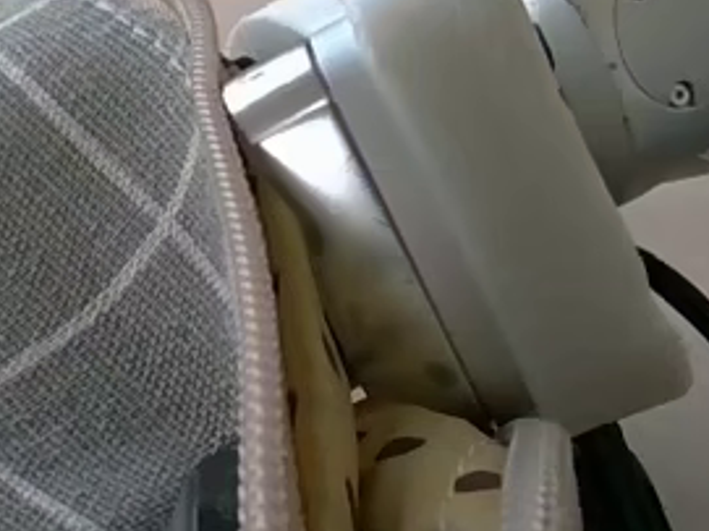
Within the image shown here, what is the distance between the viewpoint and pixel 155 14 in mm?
122

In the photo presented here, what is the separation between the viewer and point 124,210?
109mm

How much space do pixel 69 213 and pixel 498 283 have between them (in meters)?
0.04

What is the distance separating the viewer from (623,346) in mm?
110

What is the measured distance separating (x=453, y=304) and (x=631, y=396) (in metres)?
0.02

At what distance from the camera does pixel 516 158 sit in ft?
0.35

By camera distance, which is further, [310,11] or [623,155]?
[623,155]

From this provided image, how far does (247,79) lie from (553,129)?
3.2cm

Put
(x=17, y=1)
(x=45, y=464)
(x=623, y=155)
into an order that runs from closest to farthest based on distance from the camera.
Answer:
(x=45, y=464), (x=17, y=1), (x=623, y=155)

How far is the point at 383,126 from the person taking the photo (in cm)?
10.6

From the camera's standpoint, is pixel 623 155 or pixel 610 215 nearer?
pixel 610 215

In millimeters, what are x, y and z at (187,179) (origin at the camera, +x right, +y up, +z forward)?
(-18, 9, 110)

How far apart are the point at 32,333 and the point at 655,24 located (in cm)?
11.3

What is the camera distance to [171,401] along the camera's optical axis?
100 millimetres

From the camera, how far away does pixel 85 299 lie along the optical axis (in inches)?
4.12

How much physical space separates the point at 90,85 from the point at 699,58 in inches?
4.01

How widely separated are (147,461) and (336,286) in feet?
0.09

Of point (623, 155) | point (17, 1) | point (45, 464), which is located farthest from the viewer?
point (623, 155)

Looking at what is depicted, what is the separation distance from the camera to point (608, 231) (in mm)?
108

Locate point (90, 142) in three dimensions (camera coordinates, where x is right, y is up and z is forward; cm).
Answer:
(-2.9, 1.3, 11.2)

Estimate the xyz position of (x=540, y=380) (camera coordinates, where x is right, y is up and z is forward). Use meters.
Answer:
(0.018, -0.012, 0.106)

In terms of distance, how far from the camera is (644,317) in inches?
4.33
